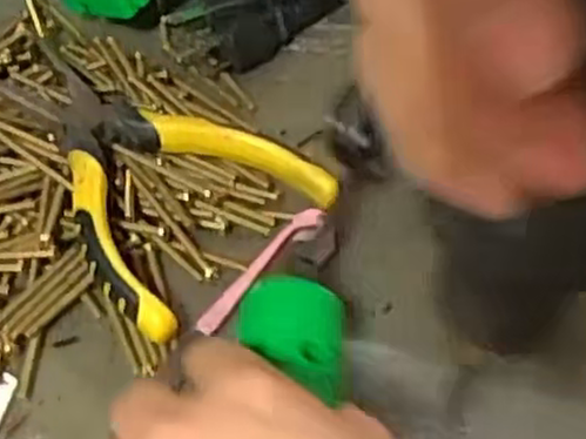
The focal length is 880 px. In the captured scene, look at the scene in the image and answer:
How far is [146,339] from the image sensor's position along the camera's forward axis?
298 mm

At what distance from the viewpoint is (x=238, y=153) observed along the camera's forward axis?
352 millimetres

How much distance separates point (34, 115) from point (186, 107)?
0.07 m

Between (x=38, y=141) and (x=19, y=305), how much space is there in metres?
0.08

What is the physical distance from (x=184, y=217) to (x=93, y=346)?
0.204 feet

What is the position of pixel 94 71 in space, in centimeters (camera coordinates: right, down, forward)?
(-8.9, -6.6, 39.4)

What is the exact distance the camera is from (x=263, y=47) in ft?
1.35

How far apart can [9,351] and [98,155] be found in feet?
0.27

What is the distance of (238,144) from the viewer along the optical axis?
1.149 feet

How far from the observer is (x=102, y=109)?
34.9 centimetres

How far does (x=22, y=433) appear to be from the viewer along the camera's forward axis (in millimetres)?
282

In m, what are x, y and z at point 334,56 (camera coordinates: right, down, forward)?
(0.019, -0.076, 0.419)

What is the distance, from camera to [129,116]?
1.141 ft

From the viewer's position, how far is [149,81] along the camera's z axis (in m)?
0.39

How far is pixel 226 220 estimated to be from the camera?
342 mm

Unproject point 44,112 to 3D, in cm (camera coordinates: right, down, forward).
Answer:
(-10.0, -4.3, 35.1)

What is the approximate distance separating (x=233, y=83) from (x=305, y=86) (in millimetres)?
33

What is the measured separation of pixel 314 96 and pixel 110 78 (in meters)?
0.09
